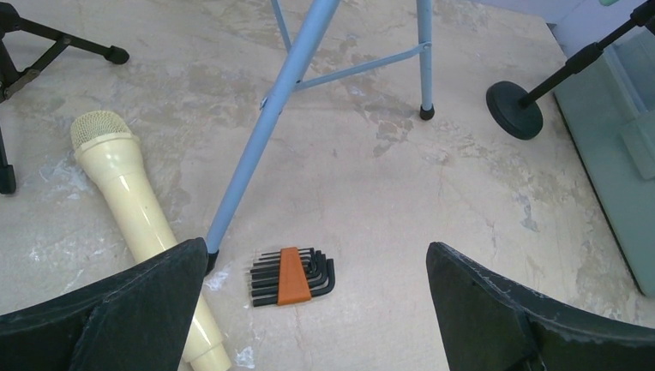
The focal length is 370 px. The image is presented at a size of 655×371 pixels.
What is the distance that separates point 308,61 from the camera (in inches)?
9.98

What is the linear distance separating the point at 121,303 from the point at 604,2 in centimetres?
59.0

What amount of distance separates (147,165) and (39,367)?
30.6cm

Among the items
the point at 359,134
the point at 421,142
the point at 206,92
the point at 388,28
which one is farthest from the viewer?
the point at 388,28

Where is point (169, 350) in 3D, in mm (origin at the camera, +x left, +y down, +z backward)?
(49, 52, -115)

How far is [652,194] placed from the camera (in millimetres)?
516

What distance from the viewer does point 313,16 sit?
24.0 centimetres

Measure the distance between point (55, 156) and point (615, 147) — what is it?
73.1 centimetres

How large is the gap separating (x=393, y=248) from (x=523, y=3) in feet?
2.217

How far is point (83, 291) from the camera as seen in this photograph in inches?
3.62

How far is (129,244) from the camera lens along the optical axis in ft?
0.944

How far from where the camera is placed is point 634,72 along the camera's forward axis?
565 millimetres

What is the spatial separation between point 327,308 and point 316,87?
268 mm

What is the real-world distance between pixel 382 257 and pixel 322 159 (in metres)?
0.128

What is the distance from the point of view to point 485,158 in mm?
536

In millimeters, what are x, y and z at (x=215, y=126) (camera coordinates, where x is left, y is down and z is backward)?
(117, -62, -389)

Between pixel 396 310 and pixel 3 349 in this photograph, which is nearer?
pixel 3 349

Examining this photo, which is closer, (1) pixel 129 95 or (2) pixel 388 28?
(1) pixel 129 95

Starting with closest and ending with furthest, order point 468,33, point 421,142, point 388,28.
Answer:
point 421,142
point 388,28
point 468,33

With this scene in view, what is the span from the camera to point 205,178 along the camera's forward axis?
361mm

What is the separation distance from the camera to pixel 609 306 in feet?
1.656

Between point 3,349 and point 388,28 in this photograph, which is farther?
point 388,28

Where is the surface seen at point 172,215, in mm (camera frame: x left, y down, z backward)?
(139, 27, -334)
